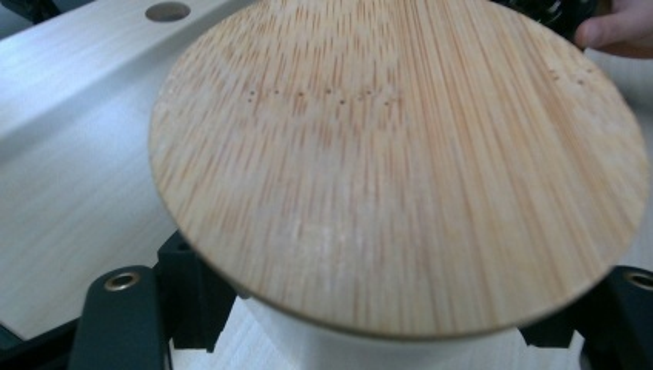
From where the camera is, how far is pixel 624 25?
0.265 m

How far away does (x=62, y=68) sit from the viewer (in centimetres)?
31.4

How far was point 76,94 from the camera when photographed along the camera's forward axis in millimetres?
291

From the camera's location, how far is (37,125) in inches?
10.48
